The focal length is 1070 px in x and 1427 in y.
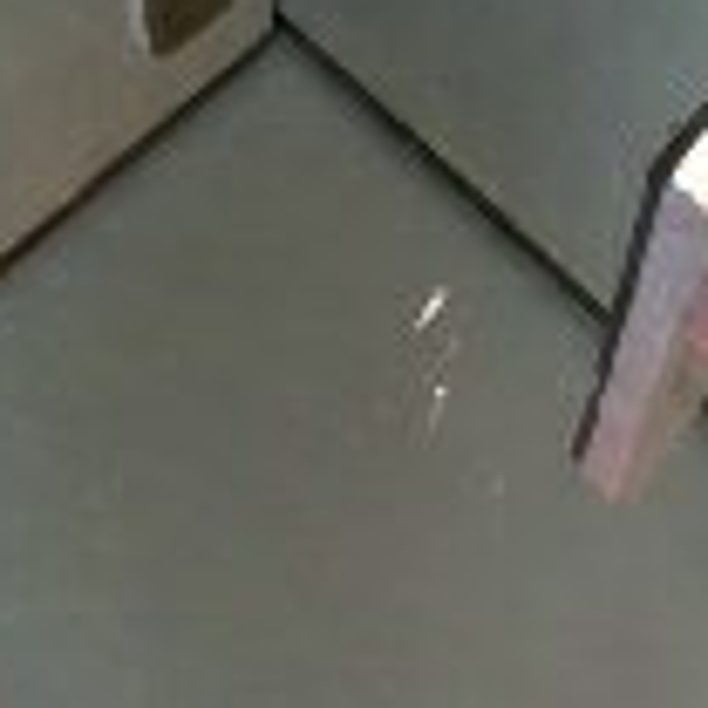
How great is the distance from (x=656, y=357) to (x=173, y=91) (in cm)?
31.9

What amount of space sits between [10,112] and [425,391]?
165 mm

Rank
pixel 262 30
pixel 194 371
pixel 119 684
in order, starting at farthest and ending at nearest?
pixel 262 30, pixel 194 371, pixel 119 684

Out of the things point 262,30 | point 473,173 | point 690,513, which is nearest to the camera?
point 690,513

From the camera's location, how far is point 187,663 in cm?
31.1

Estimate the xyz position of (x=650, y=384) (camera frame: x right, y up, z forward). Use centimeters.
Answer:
(3.5, -0.3, 12.6)

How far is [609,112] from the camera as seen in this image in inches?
14.72

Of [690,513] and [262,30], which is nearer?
[690,513]

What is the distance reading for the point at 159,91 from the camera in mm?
411

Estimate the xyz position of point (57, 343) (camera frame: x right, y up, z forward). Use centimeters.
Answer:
(-10.2, 0.3, 36.6)

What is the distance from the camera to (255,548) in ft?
1.084

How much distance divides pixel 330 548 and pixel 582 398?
3.76 inches

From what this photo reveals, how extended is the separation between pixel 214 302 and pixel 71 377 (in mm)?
53

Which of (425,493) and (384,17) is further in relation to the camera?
(384,17)

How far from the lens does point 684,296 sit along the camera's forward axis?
117 mm

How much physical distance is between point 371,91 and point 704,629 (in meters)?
0.200

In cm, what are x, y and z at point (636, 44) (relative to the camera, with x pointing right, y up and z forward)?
(9.6, 7.9, 36.9)

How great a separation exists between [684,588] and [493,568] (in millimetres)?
58

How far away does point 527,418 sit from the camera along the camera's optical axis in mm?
357

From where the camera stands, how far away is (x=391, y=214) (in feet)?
1.309

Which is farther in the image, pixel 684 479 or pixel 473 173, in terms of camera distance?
pixel 473 173

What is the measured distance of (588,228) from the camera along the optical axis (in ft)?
1.238

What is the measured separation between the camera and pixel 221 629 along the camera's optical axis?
1.037ft
